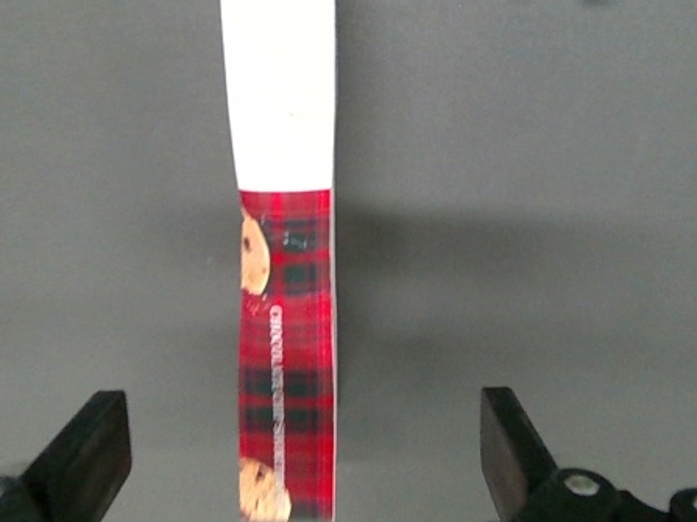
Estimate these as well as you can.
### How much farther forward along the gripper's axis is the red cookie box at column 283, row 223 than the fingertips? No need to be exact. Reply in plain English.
The red cookie box at column 283, row 223 is 8 cm ahead.

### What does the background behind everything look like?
It is a plain grey surface with some soft shadows on it.

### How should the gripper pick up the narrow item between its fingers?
Close the fingers gently on its two long sides so that it doesn't get crushed.

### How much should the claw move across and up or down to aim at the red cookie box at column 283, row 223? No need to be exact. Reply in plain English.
That's 1 cm left and 3 cm up.

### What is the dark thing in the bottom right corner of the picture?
A black gripper finger

